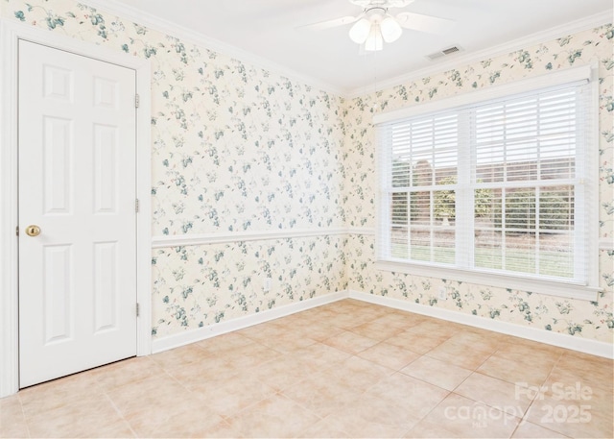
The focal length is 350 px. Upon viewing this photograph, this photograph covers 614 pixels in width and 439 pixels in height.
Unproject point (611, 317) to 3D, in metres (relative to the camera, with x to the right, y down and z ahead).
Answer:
(2.36, 0.76, 2.73)

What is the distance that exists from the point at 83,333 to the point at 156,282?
1.91ft

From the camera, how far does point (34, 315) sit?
2.27 m

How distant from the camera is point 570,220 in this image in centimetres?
290

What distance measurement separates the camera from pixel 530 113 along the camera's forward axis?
10.2ft

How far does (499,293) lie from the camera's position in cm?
328

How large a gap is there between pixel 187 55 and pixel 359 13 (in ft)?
4.77

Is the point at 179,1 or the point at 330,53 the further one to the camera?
the point at 330,53

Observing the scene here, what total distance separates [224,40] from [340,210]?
7.63 ft

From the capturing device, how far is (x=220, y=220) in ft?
10.6

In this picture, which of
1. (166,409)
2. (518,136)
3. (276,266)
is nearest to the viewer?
(166,409)

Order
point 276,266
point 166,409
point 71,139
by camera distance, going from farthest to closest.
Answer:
point 276,266 > point 71,139 > point 166,409

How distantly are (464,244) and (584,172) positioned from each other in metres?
1.13

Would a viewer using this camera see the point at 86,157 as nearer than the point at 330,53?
Yes

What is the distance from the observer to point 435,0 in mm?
2502

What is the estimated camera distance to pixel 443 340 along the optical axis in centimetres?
306

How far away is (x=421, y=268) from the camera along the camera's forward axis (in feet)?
12.5

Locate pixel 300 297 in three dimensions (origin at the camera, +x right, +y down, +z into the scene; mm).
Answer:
(-71, 880, 4000)

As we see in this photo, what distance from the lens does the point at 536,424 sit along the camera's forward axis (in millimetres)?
1869

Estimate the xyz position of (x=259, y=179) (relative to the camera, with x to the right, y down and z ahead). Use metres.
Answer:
(-0.48, -0.41, 3.56)

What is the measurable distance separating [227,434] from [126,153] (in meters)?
2.04

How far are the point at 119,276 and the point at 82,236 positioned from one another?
387 millimetres

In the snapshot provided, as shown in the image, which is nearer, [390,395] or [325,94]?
[390,395]
